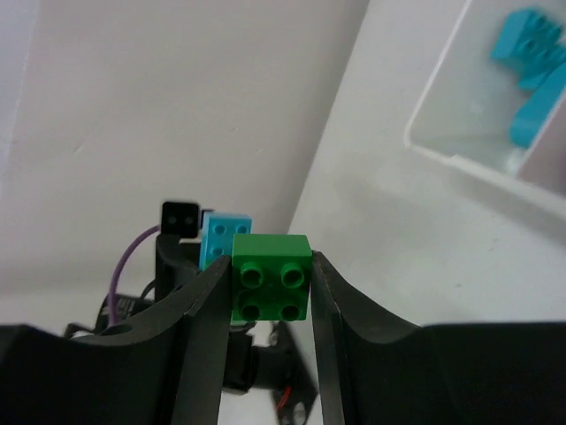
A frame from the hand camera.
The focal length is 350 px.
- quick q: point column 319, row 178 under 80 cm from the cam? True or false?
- True
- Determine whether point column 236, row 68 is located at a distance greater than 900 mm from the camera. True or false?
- False
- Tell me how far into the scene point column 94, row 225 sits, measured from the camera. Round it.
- The depth is 70 cm.
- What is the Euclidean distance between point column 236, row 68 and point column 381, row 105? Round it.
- 33 cm
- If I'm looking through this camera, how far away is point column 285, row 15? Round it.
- Around 69 cm.
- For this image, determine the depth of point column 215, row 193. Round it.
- Around 75 cm.
